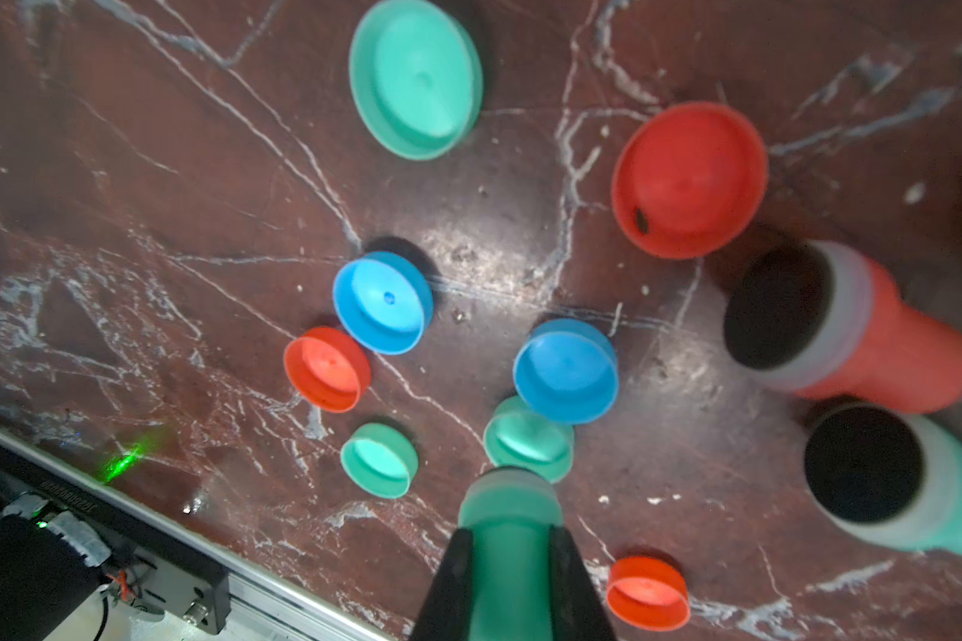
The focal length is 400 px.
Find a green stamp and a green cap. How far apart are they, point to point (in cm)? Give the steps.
Green stamp: pixel (914, 487), depth ≈ 7.4 cm
Green cap: pixel (527, 442), depth ≈ 12.2 cm
Gap across the image ≈ 6.9 cm
Depth gap = 12.2 - 7.4 = 4.8 cm
Straight-line distance = √(gap across the image² + depth gap²) = √(6.9² + 4.8²) = 8.4 cm
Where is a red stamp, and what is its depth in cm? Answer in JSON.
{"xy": [845, 331], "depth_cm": 6.3}
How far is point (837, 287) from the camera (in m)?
0.063
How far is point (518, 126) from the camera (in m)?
0.086
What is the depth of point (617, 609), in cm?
14.2
